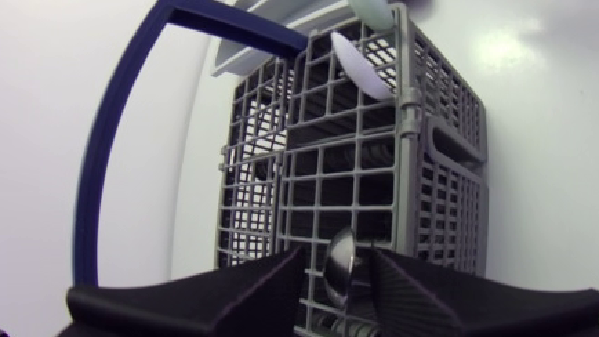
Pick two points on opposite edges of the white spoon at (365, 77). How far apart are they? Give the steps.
Real span ≈ 3.1 cm
Endpoints: (331, 40), (386, 99)
Span in pixels = √((386 − 331)² + (99 − 40)²) = 81 px
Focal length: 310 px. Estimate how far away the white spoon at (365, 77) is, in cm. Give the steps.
Distance = focal length × real span / span in pixels = 310 × 3.1 / 81 = 11.9 cm
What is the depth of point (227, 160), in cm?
21.0
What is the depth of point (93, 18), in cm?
47.8
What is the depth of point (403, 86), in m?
0.117
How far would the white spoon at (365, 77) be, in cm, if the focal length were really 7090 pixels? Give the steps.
Distance = focal length × real span / span in pixels = 7090 × 3.1 / 81 = 271.3 cm
